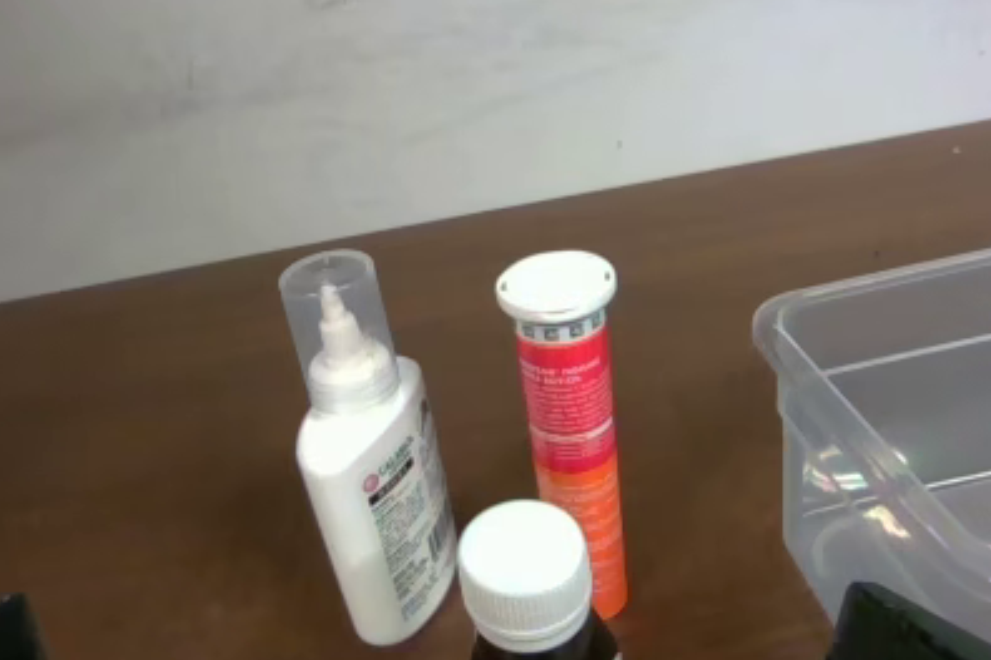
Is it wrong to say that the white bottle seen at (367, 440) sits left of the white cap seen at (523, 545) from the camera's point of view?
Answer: no
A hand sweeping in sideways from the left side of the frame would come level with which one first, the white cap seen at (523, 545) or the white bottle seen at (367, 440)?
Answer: the white bottle
